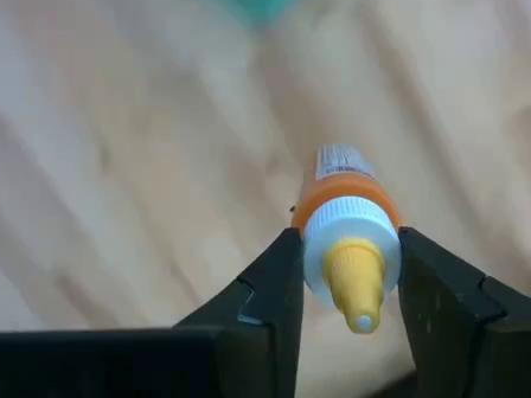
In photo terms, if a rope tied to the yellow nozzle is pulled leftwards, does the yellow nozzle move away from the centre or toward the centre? toward the centre
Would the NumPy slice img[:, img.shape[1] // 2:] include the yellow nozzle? yes
